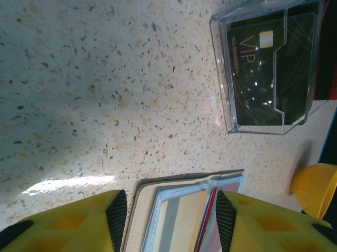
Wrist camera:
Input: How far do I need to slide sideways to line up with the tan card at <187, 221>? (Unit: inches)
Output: Right: 0.6 inches.
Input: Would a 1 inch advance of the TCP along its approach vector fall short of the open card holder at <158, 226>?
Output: Yes.
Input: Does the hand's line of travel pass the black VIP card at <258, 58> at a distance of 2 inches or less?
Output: No.
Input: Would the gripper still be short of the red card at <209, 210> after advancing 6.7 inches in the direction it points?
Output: No.
